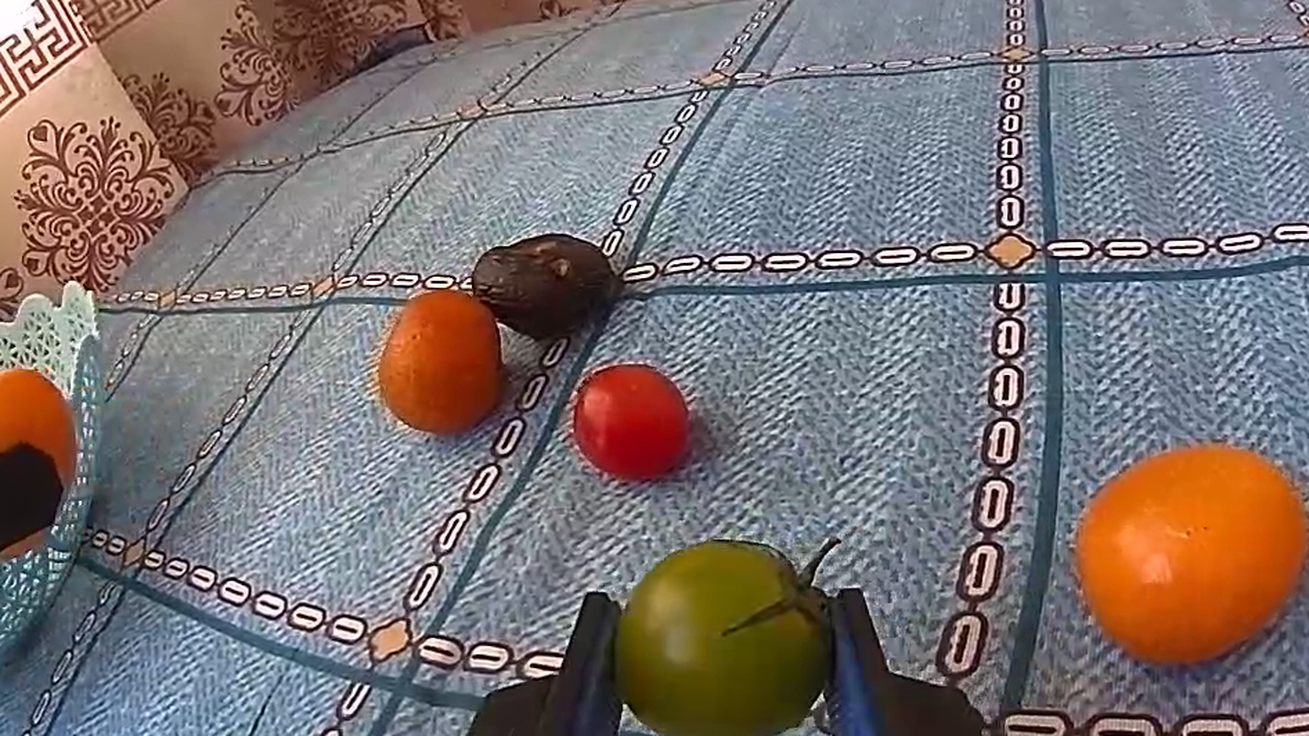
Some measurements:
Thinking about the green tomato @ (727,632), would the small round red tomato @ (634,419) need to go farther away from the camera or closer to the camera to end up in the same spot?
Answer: closer
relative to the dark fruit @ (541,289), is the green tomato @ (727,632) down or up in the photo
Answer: down
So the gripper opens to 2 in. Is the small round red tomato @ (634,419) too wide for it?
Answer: no
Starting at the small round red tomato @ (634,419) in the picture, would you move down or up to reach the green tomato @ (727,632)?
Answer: down
